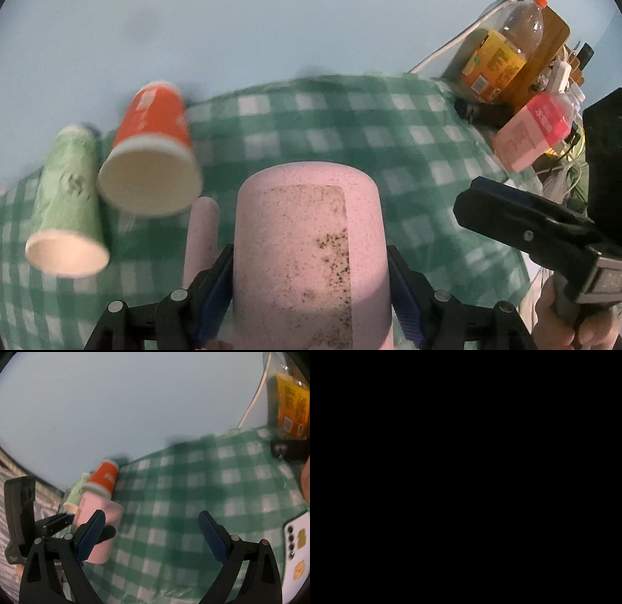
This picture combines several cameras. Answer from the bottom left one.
the point at x=67, y=410 camera depth (centimetres)	20.6
the point at x=86, y=562 distance from lens (centimetres)	23.6
estimated depth of the point at x=137, y=551 (centimetres)	20.5
distance camera to the point at x=92, y=415 (centimetres)	23.1
3D dist the point at x=86, y=562 to the point at x=107, y=420 (centimetres)	37.2
the point at x=208, y=547 depth (centimetres)	15.2
the point at x=171, y=504 z-depth (centimetres)	22.6
